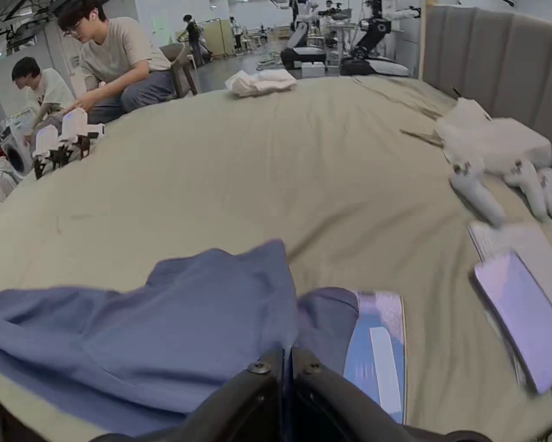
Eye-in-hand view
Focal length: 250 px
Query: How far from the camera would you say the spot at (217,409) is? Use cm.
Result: Around 5.7 centimetres.
